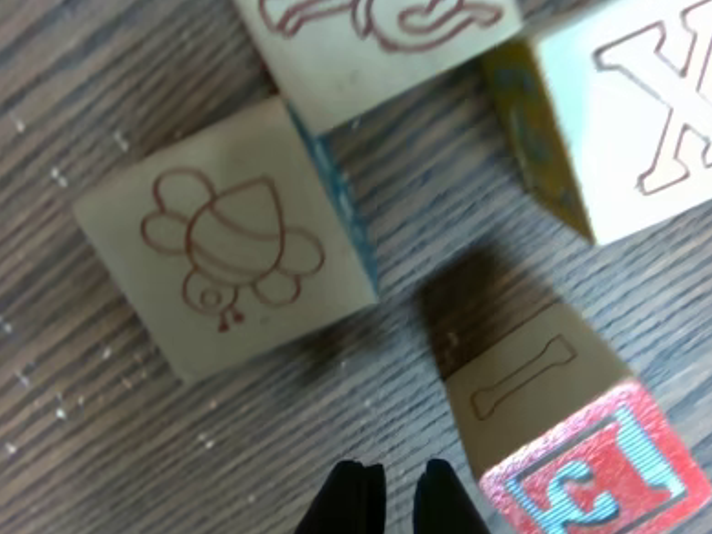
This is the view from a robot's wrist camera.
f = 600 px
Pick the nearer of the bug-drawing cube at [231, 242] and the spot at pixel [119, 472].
The bug-drawing cube at [231, 242]
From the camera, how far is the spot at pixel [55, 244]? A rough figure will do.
11 cm
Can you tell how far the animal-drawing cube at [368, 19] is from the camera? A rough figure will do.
7 cm
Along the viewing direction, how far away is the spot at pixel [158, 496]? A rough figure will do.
13 cm
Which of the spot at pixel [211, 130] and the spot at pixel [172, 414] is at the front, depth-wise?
The spot at pixel [211, 130]
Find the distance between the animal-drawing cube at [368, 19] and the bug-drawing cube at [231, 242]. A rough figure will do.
3 cm
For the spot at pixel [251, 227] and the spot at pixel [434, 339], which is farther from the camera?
The spot at pixel [434, 339]
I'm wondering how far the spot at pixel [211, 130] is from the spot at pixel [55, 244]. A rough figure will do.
5 cm
